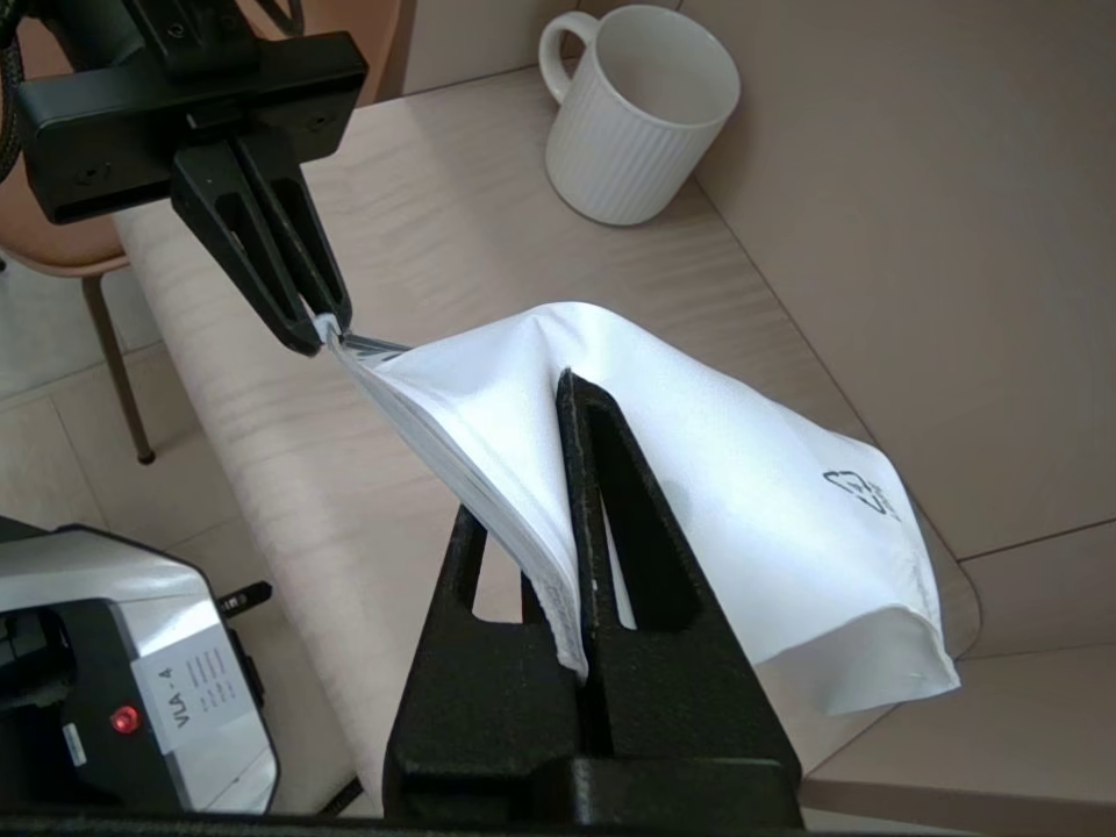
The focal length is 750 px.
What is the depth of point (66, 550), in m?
0.86
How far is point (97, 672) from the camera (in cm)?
81.8
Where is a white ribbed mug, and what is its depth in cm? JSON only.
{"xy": [624, 172], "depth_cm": 44.9}
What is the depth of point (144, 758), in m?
0.79
